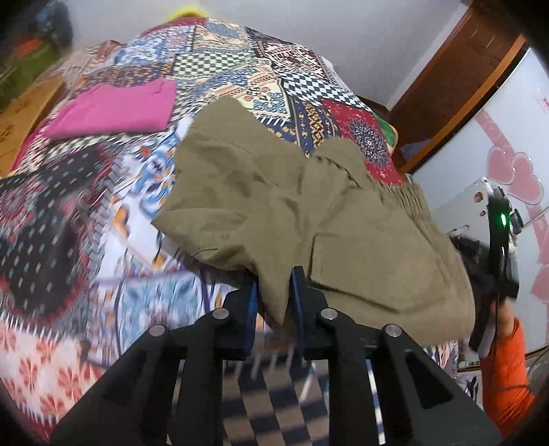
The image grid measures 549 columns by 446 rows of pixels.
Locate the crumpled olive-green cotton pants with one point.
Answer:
(302, 213)

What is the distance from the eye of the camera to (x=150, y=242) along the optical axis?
5.87 inches

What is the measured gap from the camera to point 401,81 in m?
1.580

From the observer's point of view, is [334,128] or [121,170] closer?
[121,170]

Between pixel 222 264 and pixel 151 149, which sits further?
pixel 151 149

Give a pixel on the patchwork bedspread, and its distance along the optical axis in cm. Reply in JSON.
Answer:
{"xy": [103, 213], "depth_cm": 16.8}

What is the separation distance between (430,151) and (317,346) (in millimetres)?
1451

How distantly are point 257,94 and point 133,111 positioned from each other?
0.660ft

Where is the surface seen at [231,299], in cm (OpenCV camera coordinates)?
(-2.0, 3.5, 8.9)

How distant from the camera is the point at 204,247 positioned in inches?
4.78

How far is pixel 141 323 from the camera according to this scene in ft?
0.351

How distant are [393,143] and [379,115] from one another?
1.812m

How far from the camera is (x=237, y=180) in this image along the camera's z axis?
6.00 inches

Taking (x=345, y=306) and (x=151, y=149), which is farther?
(x=151, y=149)

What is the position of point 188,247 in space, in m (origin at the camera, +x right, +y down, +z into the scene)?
(-0.054, 0.016, 0.124)

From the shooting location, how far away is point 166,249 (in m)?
0.148

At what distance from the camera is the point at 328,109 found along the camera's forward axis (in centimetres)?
35.5

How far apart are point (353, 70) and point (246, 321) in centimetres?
210.3

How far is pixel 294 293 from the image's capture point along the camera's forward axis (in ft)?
0.313
